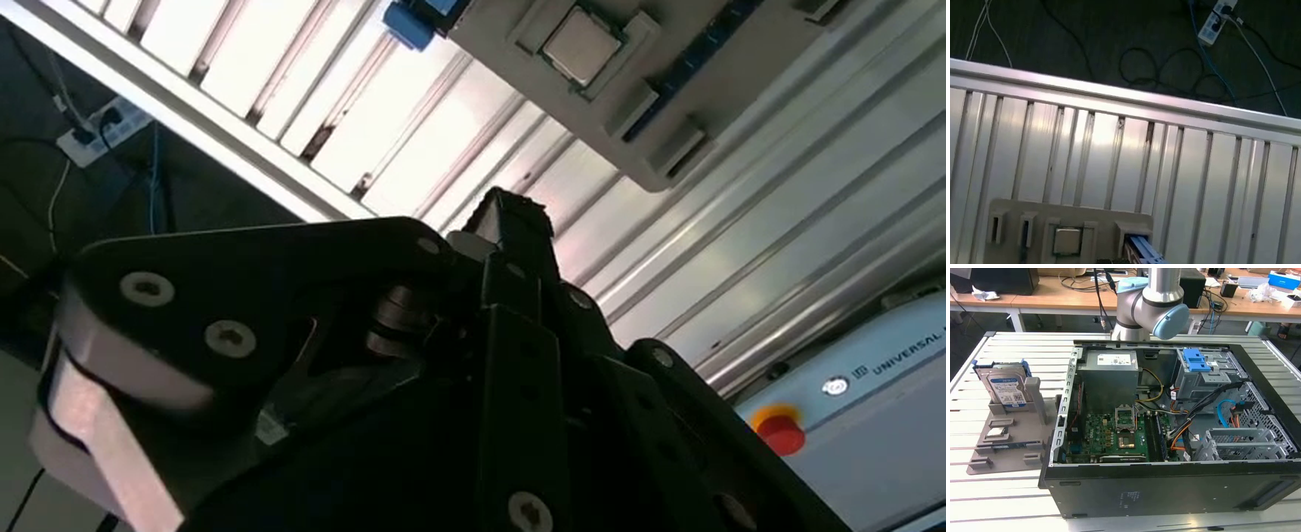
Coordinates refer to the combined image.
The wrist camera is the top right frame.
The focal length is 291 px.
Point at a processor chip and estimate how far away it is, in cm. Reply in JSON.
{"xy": [1067, 240], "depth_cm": 35.6}
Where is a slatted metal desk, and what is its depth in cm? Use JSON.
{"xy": [1212, 201], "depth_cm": 38.3}
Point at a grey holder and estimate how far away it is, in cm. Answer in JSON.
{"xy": [1080, 210], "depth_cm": 36.7}
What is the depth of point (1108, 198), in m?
0.379
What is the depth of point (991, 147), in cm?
37.6
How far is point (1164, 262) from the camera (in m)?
0.238
